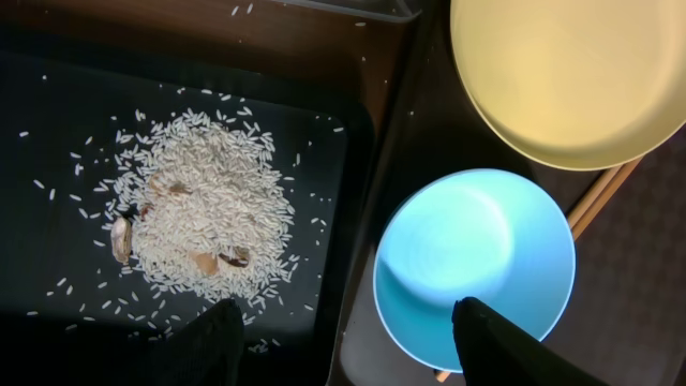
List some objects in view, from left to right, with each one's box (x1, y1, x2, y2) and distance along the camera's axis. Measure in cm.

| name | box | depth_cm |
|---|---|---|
| black tray | [0, 29, 374, 384] | 20.3 |
| white rice pile | [107, 109, 295, 301] | 20.9 |
| garlic clove | [110, 218, 132, 264] | 21.2 |
| blue bowl | [373, 169, 576, 372] | 24.2 |
| wooden chopstick | [434, 158, 642, 383] | 24.9 |
| yellow bowl | [450, 0, 686, 170] | 23.6 |

